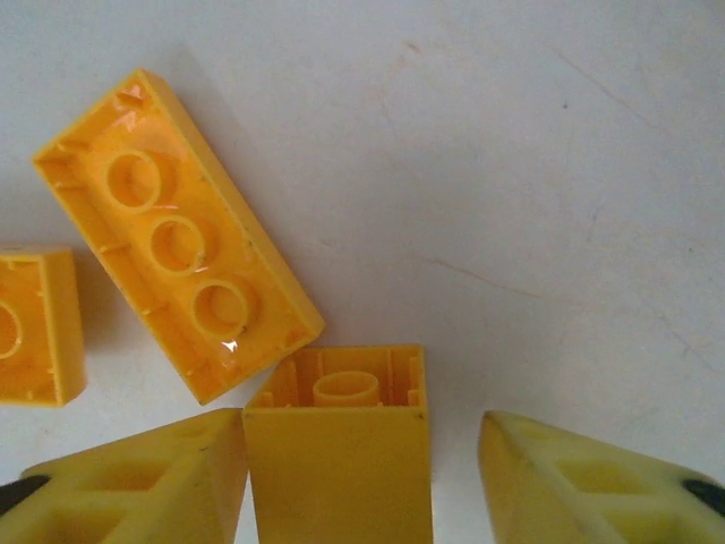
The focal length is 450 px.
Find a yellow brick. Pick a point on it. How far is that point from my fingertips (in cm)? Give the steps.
Where the fingertips would meet: pixel (366, 431), depth ≈ 9.4 cm
Yellow brick: pixel (335, 425), depth ≈ 7.5 cm
Forward = object depth - fingertip depth = 7.5 - 9.4 = -1.9 cm
Right of the fingertips ≈ -0.5 cm
Down from the fingertips ≈ -0.8 cm
Total distance = √(forward² + right² + down²) = √((-1.9)² + (-0.5)² + (-0.8)²) = 2.1 cm
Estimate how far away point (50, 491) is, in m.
0.060
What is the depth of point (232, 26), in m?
0.095
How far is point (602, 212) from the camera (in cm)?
9.3
